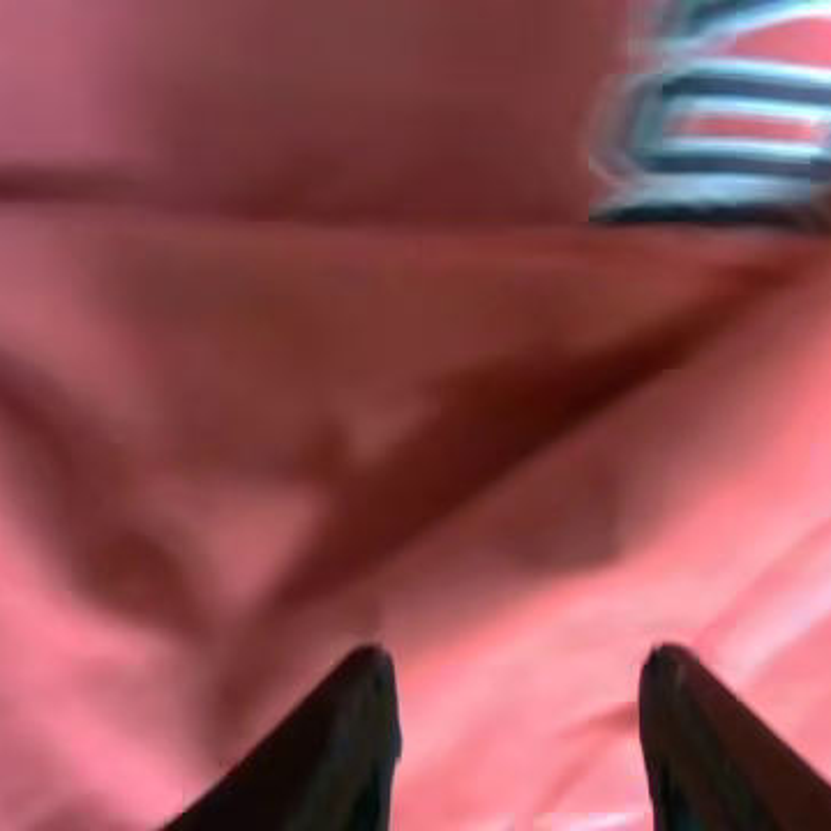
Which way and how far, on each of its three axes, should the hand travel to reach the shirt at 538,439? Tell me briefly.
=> 0.4 cm right, 1.2 cm up and 4.4 cm forward.
